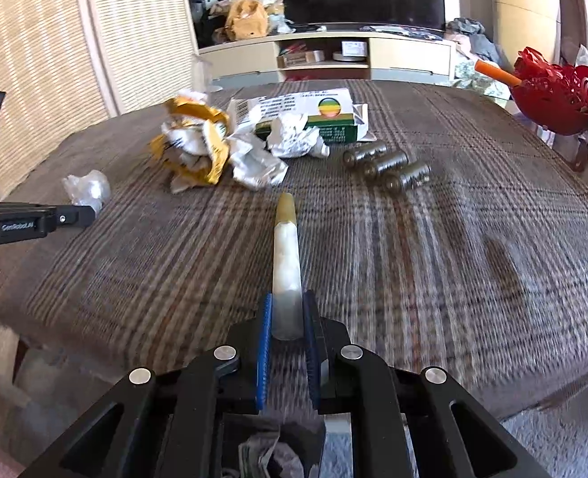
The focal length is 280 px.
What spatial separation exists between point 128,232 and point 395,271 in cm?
18.7

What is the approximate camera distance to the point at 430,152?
22.5 cm

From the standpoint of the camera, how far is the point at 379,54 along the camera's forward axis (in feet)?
3.73

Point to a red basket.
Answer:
[553, 91]

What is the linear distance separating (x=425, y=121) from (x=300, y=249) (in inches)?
9.86

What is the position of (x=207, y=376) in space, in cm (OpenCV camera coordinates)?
(-2.2, 3.7, 6.4)

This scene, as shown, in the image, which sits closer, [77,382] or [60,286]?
[77,382]

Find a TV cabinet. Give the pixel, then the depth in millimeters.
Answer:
[330, 51], 1292 millimeters

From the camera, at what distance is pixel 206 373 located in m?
0.07

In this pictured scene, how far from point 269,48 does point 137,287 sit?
149.8 centimetres

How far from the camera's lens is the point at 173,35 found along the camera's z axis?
2.466 feet

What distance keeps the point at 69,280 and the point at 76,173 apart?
0.25 m

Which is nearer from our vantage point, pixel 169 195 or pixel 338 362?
pixel 338 362

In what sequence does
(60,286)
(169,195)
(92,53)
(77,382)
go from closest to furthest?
1. (77,382)
2. (60,286)
3. (169,195)
4. (92,53)

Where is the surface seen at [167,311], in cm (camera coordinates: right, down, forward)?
(-6.7, 3.9, 13.2)

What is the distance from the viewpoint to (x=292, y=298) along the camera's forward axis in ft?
0.39

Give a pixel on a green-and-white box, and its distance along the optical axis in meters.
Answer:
(321, 114), 0.231 meters

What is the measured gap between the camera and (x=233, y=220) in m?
0.18

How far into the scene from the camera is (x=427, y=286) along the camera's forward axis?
0.13 meters

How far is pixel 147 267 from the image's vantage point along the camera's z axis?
0.16 metres

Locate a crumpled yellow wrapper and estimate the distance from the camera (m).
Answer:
(195, 141), 0.181 m
